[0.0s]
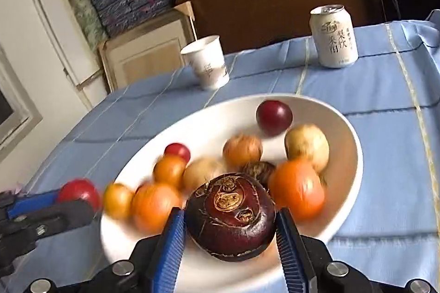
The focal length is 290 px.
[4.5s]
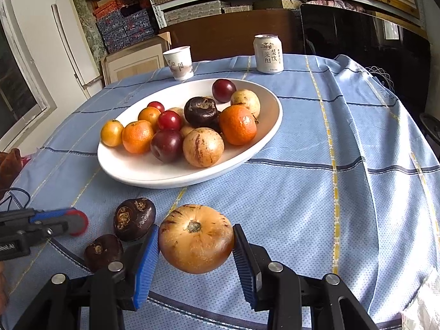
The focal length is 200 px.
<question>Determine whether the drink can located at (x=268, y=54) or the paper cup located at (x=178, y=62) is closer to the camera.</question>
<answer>drink can</answer>
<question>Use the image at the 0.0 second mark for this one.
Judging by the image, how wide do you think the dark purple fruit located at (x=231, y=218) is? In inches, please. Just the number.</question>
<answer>1.5</answer>
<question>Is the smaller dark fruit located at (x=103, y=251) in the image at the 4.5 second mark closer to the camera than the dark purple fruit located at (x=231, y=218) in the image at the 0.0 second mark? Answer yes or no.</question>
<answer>No</answer>
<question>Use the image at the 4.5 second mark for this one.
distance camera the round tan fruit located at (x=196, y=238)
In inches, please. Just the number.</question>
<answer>4.2</answer>
